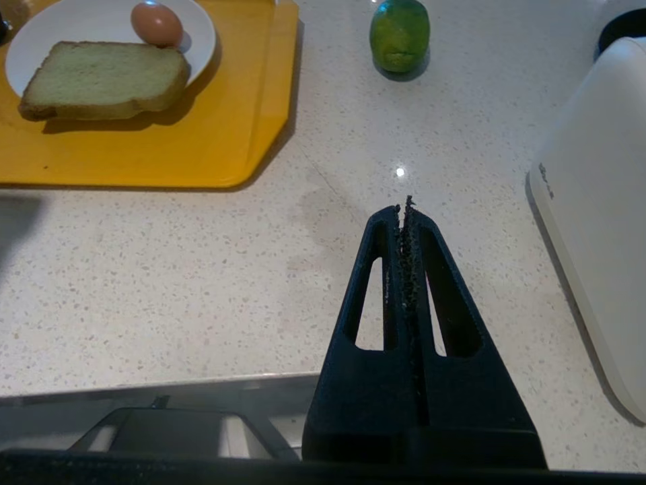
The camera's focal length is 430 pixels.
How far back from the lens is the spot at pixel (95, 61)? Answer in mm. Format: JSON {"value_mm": 446}
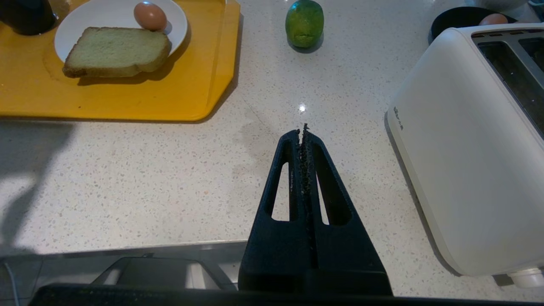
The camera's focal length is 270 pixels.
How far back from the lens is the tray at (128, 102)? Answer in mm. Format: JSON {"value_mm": 408}
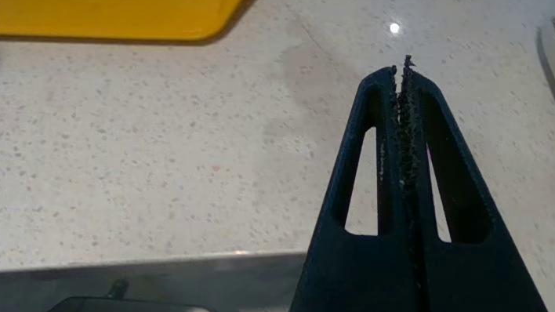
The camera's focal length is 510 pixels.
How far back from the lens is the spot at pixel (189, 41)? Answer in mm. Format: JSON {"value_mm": 415}
